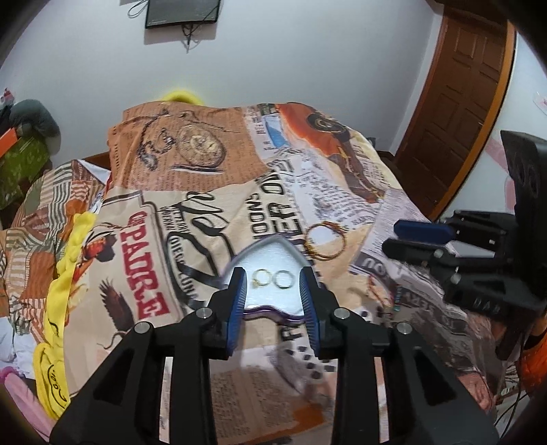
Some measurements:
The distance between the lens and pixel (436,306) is 193 mm.
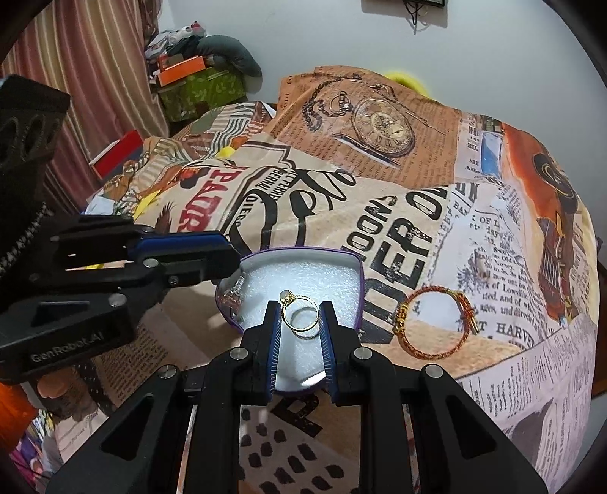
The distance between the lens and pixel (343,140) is 360 mm.
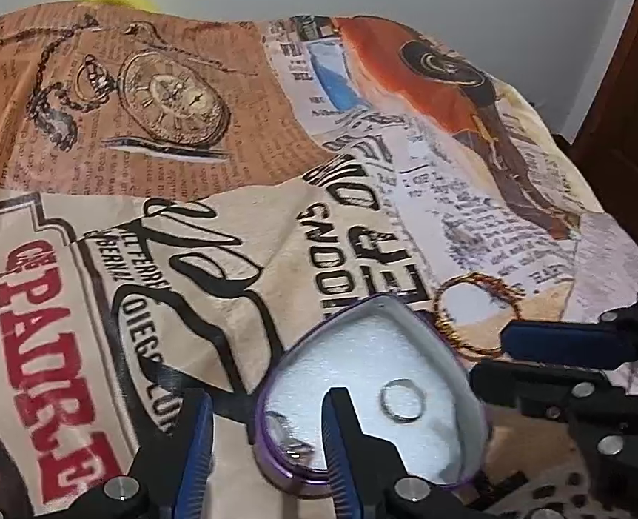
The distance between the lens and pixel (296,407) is 188 mm.
